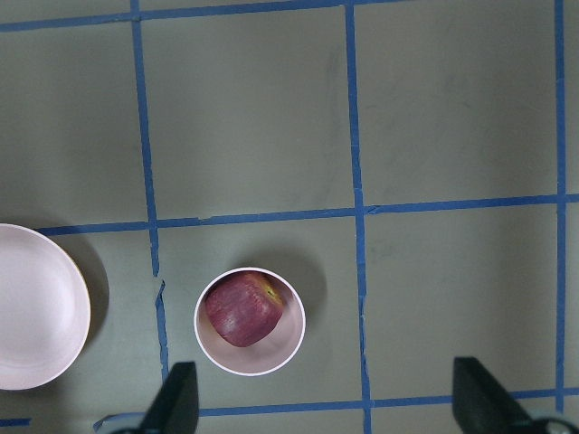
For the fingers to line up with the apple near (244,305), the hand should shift 6.6 cm to the left.
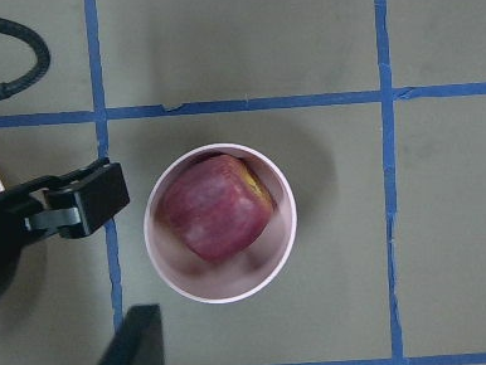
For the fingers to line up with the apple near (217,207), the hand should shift 7.1 cm to the left.
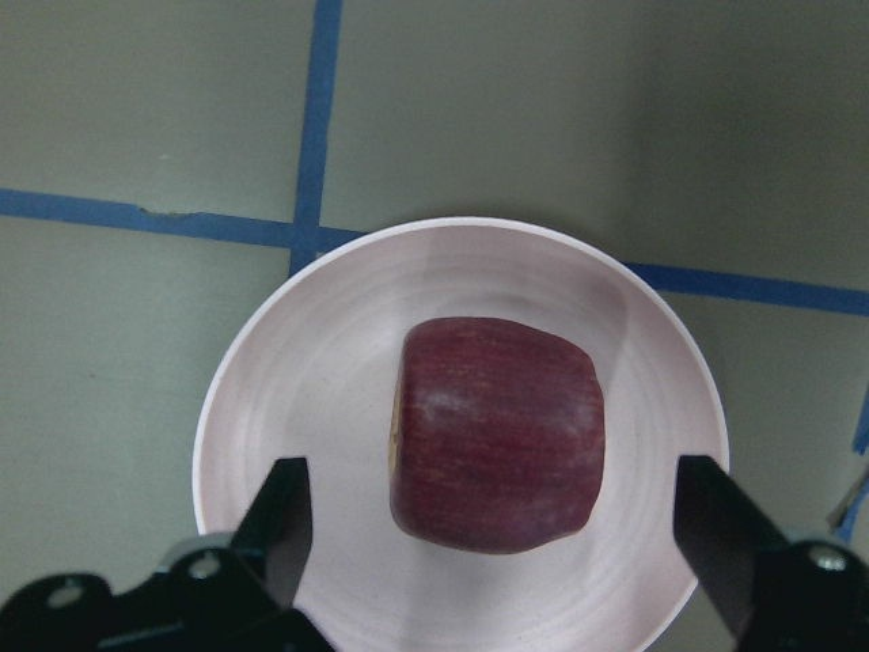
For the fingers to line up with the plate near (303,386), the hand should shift 6.8 cm to the left.
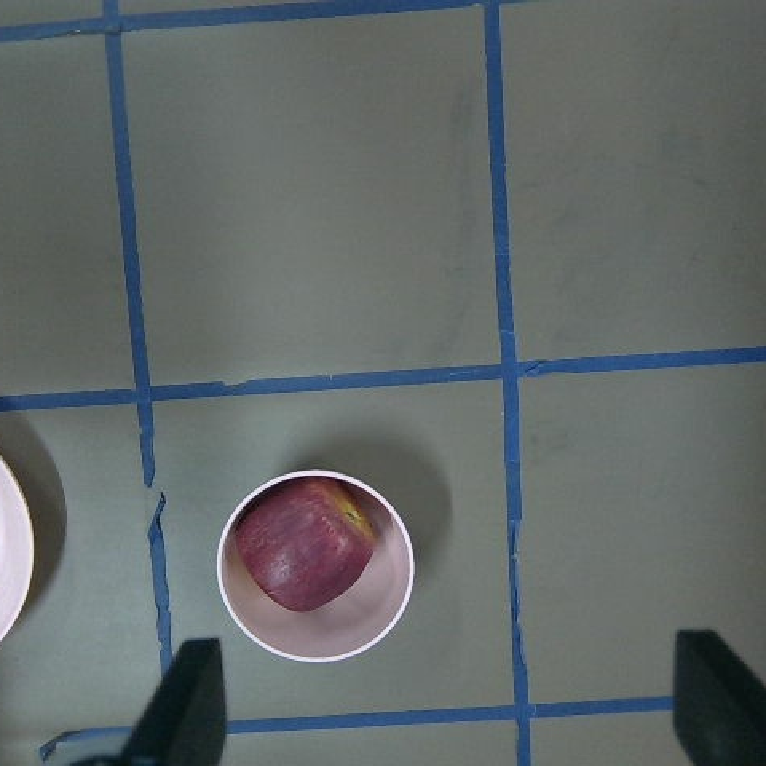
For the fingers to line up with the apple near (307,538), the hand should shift 6.6 cm to the left.
